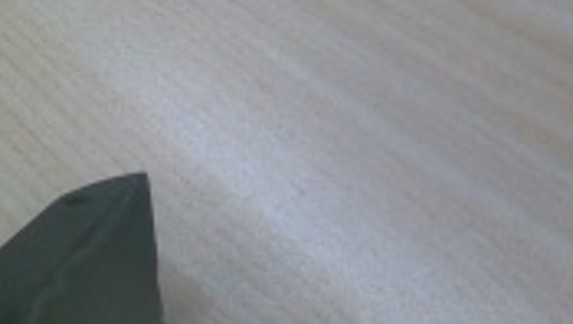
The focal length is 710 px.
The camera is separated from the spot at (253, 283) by 4.1 in.
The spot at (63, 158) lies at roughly 4.7 in from the camera.
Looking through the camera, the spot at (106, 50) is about 5.1 in away.
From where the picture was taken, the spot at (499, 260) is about 4.0 in away.
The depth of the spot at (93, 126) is 4.8 in.
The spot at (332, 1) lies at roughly 5.1 in from the camera.
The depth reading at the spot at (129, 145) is 4.7 in.
